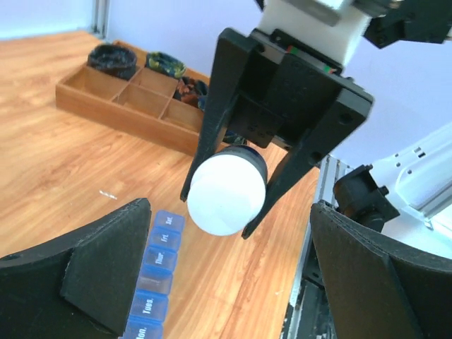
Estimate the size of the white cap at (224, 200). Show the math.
Real size ≈ 5.1 cm
Opposite edges: (213, 234), (239, 157)
Size in pixels = √((239 - 213)² + (234 - 157)²) = 81 px
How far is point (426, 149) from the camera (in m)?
0.360
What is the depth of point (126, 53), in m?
0.555
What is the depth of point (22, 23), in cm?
60.3
